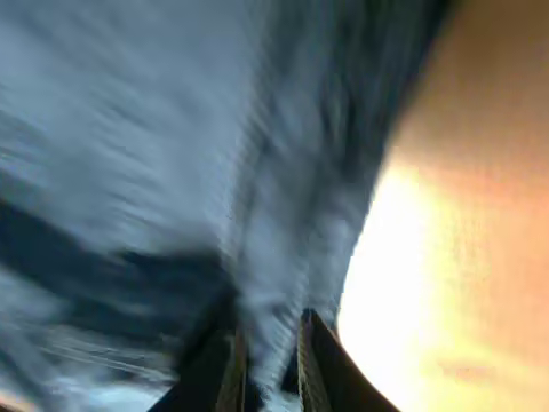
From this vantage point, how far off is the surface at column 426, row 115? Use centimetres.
The range from the camera to the surface at column 426, row 115 is 11.1 centimetres.
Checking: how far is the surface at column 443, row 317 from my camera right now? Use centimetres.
The surface at column 443, row 317 is at a depth of 14.6 centimetres.
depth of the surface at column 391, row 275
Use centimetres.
In this image, the depth of the surface at column 391, row 275 is roughly 14.4 centimetres.
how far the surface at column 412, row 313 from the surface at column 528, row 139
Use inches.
The 3D distance between the surface at column 412, row 313 and the surface at column 528, row 139 comes to 3.0 inches.
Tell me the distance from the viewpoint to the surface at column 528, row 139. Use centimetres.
The range from the camera to the surface at column 528, row 139 is 10.9 centimetres.
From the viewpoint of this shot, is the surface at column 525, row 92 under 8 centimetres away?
no
